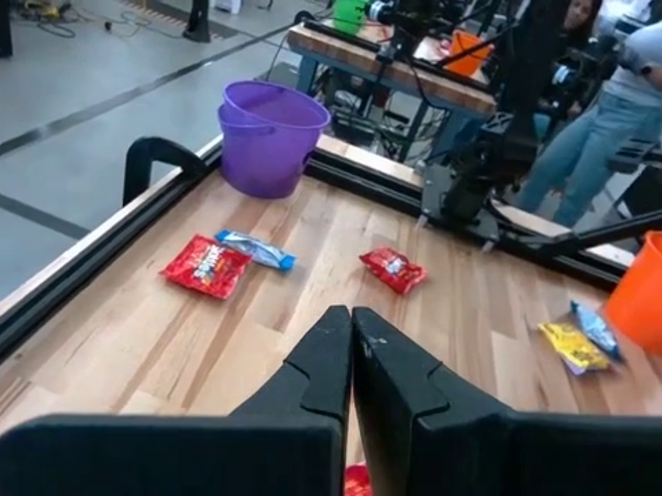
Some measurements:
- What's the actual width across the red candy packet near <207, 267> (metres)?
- I'd put it at 0.069 metres.
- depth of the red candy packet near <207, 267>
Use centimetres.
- Depth: 45.9 centimetres.
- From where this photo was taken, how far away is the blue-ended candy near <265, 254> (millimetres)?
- I'd say 501 millimetres.
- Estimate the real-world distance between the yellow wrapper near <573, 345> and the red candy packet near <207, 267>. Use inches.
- I get 17.4 inches.
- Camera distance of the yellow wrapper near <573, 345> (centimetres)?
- It's roughly 53.9 centimetres from the lens.
